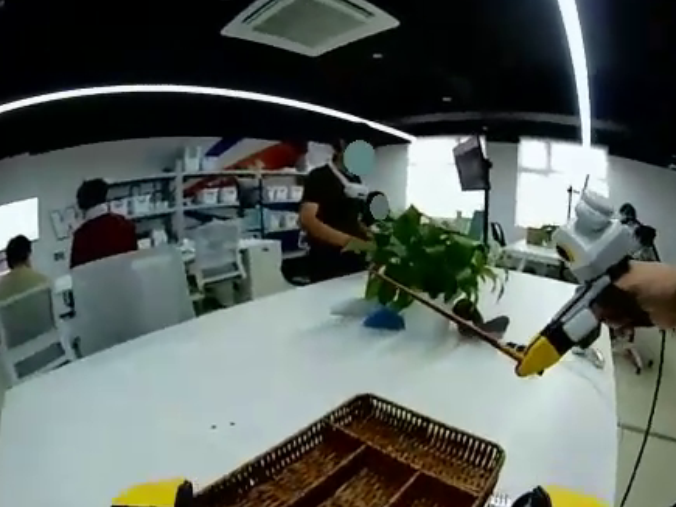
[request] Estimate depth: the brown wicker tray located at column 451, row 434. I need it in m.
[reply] Approximately 0.385 meters.
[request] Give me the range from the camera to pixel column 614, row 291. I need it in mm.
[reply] It's roughly 217 millimeters from the lens.
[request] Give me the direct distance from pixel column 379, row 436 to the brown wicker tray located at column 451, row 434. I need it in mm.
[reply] That's roughly 114 millimeters.
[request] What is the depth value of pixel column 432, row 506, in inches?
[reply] That's 11.5 inches.
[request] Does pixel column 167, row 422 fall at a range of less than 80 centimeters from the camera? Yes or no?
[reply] yes
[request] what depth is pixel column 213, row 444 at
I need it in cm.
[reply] Close to 42.7 centimeters.
